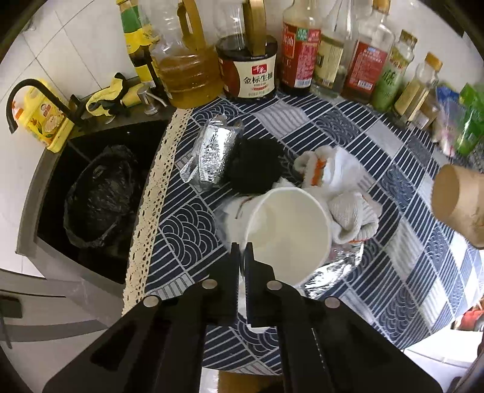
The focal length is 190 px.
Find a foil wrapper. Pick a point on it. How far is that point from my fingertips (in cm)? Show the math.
Where the fingertips would meet: pixel (242, 250), depth ≈ 13.1 cm
Foil wrapper: pixel (204, 169), depth ≈ 21.6 cm
Ahead = object depth − fingertip depth = 21.6 − 13.1 = 8.5 cm
Right of the fingertips ≈ -4.5 cm
Down from the fingertips ≈ -7.3 cm
Total distance = √(ahead² + right² + down²) = √(8.5² + (-4.5)² + (-7.3)²) = 12.1 cm
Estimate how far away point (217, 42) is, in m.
0.217
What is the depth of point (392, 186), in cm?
23.2
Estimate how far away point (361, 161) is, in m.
0.252
